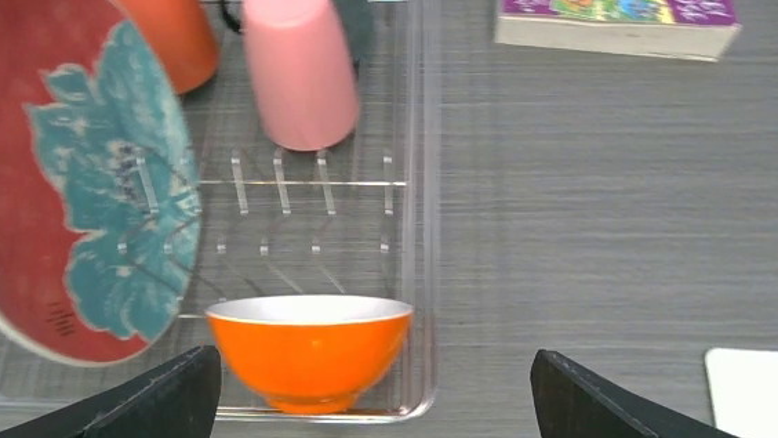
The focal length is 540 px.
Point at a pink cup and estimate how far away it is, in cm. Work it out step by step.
Position in the image: (302, 75)
Opposite edges: (250, 71), (347, 48)
Apparent size = √((347 − 250)² + (71 − 48)²) = 100 px
Physical size ≈ 6.7 cm
Depth = focal length × physical size / apparent size = 540 × 6.7 / 100 = 36.2 cm
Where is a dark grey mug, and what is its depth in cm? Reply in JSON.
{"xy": [348, 3], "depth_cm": 40.2}
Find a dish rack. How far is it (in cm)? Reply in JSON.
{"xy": [340, 220], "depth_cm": 43.0}
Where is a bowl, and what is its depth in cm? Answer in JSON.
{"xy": [305, 351], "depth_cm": 25.5}
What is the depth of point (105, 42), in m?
0.32
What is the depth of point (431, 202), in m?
0.43
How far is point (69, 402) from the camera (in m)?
0.39
